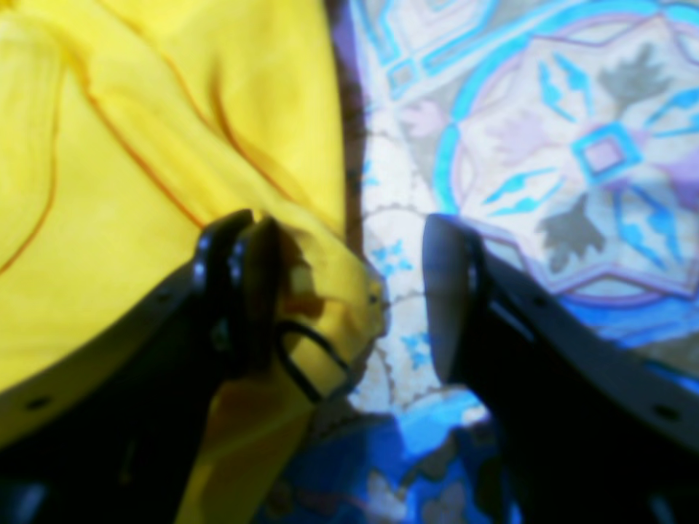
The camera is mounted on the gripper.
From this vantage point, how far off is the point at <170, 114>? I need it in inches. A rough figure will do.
5

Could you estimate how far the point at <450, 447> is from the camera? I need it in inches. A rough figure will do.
5

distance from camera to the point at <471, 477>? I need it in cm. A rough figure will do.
11

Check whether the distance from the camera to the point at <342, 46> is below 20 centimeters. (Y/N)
Y

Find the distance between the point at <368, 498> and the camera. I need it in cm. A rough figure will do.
12

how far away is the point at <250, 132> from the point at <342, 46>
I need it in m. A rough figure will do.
0.05

